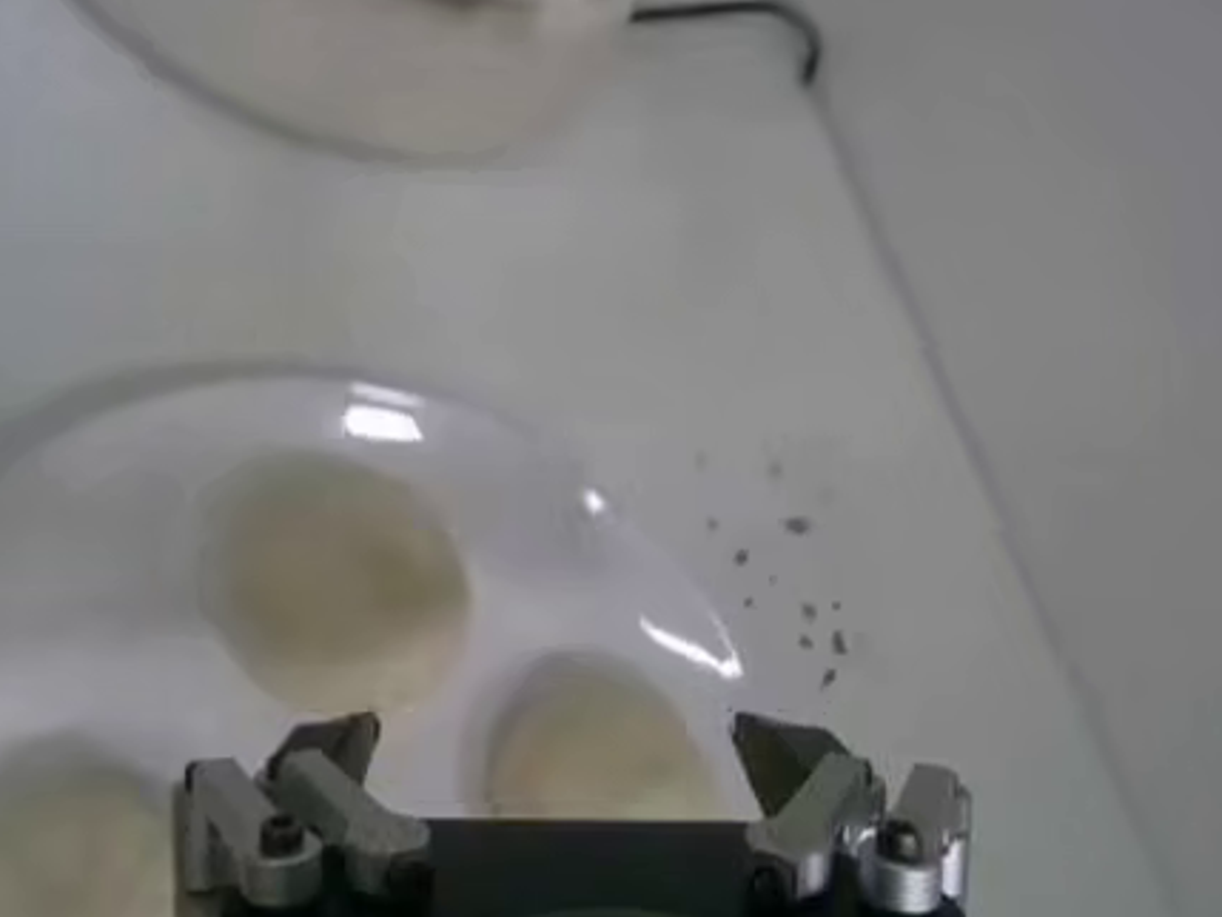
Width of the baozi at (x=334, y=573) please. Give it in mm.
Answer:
89mm.
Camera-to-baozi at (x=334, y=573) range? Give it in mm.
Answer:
306mm.
